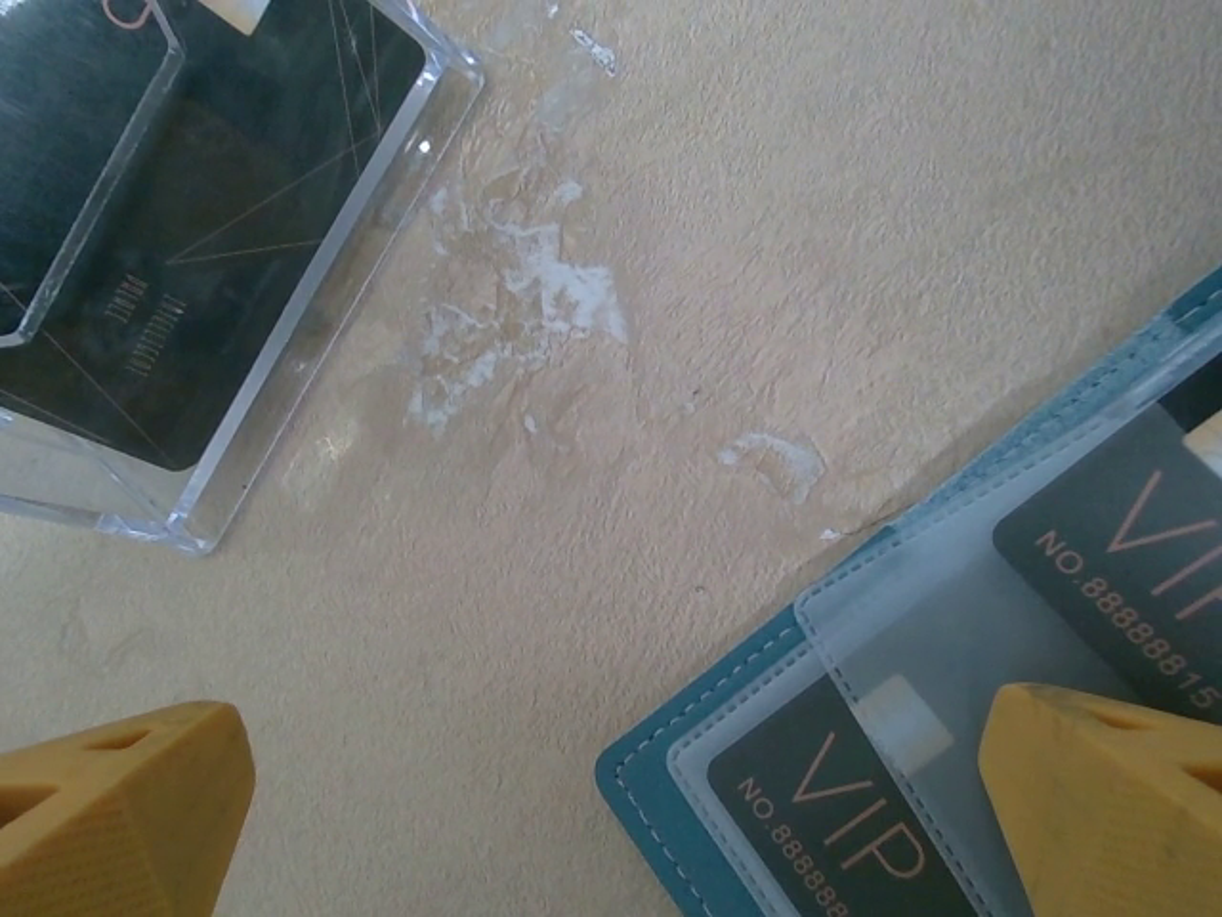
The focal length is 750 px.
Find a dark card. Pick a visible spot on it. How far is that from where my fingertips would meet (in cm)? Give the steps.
Where the fingertips would meet: pixel (609, 725), depth ≈ 9.4 cm
Dark card: pixel (804, 784), depth ≈ 10.0 cm
Forward = object depth - fingertip depth = 10.0 - 9.4 = 0.6 cm
Right of the fingertips ≈ 2.6 cm
Down from the fingertips ≈ 1.0 cm
Distance = sqrt(forward^2 + right^2 + down^2) = sqrt(0.6^2 + 2.6^2 + 1.0^2) = 2.8 cm
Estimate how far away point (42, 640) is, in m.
0.15
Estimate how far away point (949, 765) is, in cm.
9.4
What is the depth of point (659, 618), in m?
0.12
